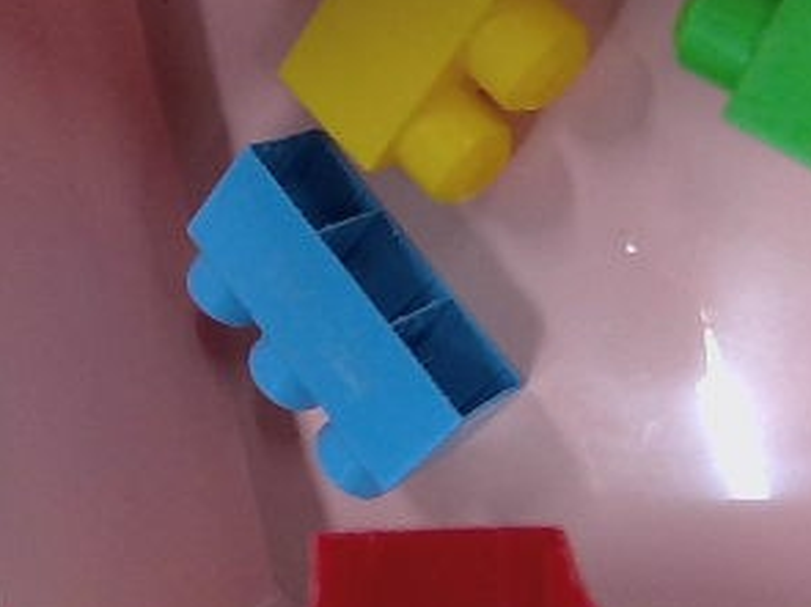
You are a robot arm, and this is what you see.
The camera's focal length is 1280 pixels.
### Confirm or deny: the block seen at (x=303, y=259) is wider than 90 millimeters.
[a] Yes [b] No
[b] No

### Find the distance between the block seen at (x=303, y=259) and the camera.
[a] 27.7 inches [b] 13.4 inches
[b] 13.4 inches

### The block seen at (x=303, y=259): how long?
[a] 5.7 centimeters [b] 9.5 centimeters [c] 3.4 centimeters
[b] 9.5 centimeters

